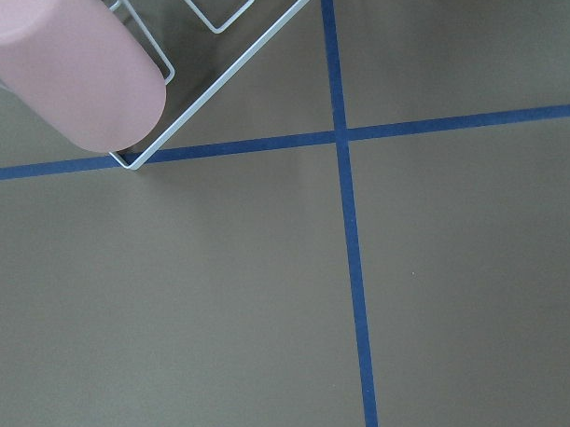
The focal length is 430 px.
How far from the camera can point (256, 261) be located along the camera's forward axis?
13.65 inches

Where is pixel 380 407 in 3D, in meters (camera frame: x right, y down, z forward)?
(0.075, 0.154, 0.343)

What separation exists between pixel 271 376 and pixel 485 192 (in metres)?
0.223

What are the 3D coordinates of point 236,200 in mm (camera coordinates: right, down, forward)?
(-39, -10, 347)

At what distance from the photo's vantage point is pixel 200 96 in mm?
348

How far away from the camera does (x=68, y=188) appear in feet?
1.156

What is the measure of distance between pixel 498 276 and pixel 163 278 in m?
0.265

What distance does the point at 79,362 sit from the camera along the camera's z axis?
0.351 meters

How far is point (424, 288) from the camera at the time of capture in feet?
1.122

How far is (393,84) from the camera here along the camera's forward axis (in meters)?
0.344

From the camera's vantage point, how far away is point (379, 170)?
13.54 inches

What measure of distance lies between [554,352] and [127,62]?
0.369m

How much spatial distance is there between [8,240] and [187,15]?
0.768 ft

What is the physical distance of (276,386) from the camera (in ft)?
1.134

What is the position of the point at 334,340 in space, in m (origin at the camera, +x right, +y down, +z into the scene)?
(0.039, 0.101, 0.344)

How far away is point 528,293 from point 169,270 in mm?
284

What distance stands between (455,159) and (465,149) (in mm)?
11

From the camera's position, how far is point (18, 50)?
19.5cm
